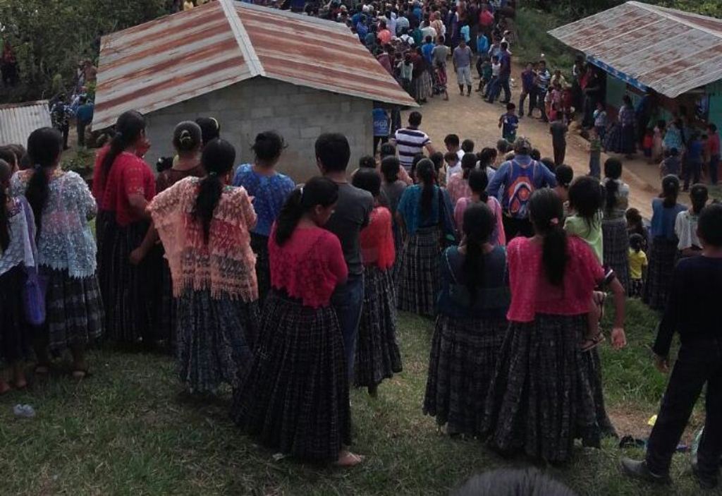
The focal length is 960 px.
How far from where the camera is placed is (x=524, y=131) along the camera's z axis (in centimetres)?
1939

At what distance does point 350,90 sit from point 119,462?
838 centimetres

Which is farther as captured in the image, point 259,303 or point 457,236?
point 457,236

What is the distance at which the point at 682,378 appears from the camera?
4.80 metres

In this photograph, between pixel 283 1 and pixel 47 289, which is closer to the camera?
pixel 47 289

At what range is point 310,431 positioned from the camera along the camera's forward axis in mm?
4785

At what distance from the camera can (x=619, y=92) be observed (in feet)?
64.0

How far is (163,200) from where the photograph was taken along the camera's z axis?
512 cm

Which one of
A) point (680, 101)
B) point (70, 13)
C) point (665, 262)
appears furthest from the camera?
point (70, 13)

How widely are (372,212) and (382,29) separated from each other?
644 inches

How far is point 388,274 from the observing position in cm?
594

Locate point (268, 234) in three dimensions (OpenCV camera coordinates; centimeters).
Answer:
(-56, -8, 582)

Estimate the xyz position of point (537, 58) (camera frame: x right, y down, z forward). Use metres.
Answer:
(4.32, -4.62, 23.58)

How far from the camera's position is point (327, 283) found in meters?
4.65

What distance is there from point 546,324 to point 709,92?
12.6m

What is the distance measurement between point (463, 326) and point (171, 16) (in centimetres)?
1226

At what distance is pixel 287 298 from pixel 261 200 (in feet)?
3.42

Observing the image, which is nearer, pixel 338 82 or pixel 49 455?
pixel 49 455

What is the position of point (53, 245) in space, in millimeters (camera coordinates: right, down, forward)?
(-1732, -12, 5426)

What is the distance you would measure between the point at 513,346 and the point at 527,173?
367 cm

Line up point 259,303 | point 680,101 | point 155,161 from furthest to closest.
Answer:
1. point 680,101
2. point 155,161
3. point 259,303

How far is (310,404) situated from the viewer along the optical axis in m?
4.74

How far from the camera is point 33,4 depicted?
22453mm
